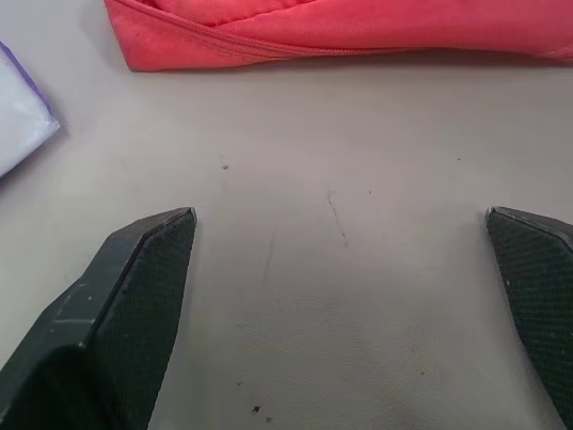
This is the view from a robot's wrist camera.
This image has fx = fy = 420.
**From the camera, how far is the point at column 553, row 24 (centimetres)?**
11.7 cm

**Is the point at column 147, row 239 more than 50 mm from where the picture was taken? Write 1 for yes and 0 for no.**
1

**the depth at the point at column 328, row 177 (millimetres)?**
113 mm

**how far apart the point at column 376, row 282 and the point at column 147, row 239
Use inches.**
2.0 in

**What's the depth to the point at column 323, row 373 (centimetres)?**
8.7 cm

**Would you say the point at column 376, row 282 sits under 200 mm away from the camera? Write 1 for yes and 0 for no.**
1

